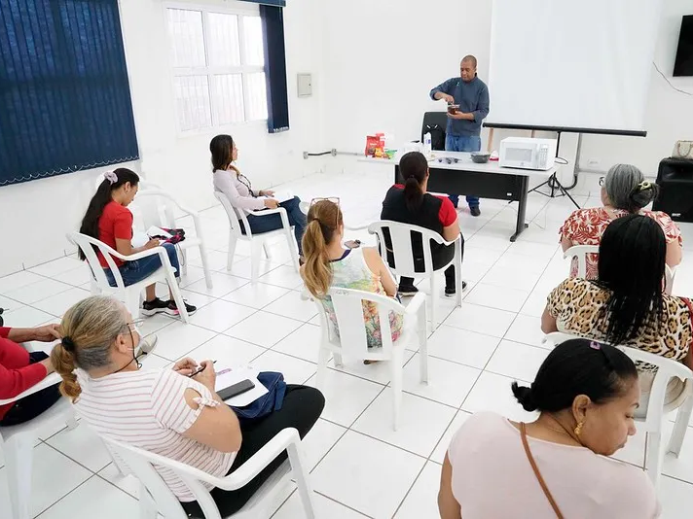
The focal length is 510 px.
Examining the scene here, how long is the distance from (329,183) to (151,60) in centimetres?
279

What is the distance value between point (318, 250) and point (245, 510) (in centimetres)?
104

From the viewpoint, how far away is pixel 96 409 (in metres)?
1.38

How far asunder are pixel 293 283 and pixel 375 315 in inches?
66.4

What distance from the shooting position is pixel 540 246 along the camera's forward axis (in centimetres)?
450

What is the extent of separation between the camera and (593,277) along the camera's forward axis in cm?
265

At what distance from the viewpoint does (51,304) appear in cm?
362

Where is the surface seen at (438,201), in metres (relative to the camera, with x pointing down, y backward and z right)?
(-0.33, -2.96, 0.53)

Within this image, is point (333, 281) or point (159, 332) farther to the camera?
point (159, 332)

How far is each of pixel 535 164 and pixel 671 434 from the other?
266cm

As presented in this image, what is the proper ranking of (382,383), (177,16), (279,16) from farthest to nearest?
(279,16) → (177,16) → (382,383)

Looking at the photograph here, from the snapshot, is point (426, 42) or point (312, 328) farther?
point (426, 42)

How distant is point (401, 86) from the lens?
6711mm

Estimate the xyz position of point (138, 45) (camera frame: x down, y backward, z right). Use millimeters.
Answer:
(-2057, -4832, -1992)

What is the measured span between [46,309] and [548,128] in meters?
5.15

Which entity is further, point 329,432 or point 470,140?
point 470,140

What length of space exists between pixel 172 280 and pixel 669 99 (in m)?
5.24

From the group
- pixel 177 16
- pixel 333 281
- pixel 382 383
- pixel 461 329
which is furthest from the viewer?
pixel 177 16

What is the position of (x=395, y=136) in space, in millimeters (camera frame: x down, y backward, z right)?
(-1668, -6943, 663)

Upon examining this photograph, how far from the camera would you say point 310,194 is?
6453 mm

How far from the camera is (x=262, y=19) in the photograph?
20.1ft

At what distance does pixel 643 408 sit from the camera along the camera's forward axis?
72.4 inches

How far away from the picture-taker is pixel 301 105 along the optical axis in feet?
23.1
